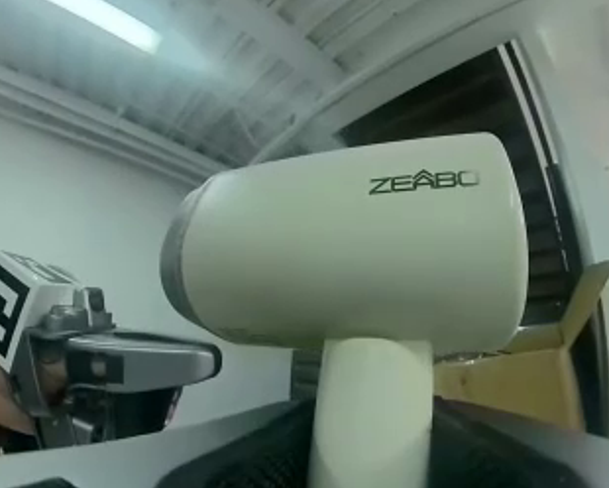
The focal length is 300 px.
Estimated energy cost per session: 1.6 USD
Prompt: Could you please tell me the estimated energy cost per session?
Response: The estimated energy cost per session is 1.6 USD.

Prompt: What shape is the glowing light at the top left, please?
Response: A long, straight strip

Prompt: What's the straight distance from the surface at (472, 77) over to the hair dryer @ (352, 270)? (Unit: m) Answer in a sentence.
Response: The 3D distance between the surface at (472, 77) and the hair dryer @ (352, 270) comes to 2.09 m.

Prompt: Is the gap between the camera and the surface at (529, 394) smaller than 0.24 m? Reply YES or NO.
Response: NO

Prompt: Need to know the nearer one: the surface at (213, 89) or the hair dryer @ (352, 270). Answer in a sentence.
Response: In the comparison between the surface at (213, 89) and the hair dryer @ (352, 270), the closer to the camera is the hair dryer @ (352, 270).

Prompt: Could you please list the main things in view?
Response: Hair dryer, cardboard box, metal device, ceiling light

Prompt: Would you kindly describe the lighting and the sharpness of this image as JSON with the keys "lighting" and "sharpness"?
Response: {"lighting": "indoor, lit from overhead", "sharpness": "slightly soft"}

